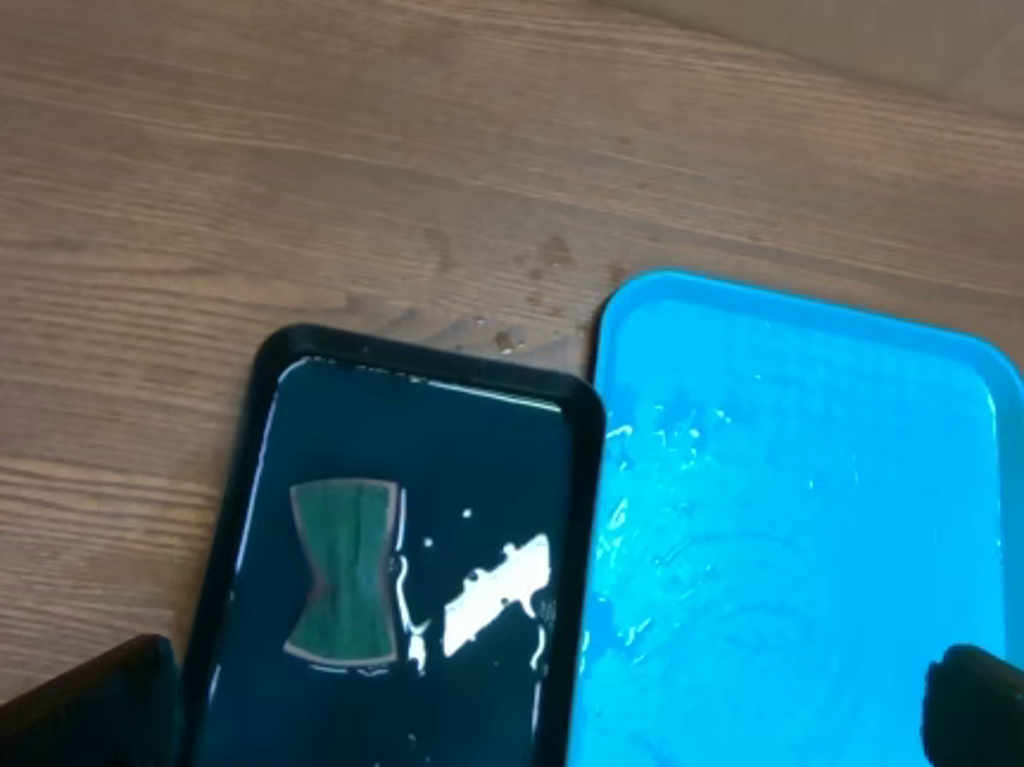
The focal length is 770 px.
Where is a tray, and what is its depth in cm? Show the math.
Location: (381, 656)
Opposite edges: (208, 573), (578, 616)
Span in pixels = √((578 − 208)² + (616 − 573)²) = 372 px
True span ≈ 19.2 cm
Distance = focal length × true span ÷ span in pixels = 770 × 19.2 ÷ 372 = 39.7 cm
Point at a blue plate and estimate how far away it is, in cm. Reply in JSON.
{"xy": [816, 537], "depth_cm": 47.2}
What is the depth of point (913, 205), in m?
0.559
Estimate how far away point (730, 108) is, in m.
0.544
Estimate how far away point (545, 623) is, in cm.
42.1
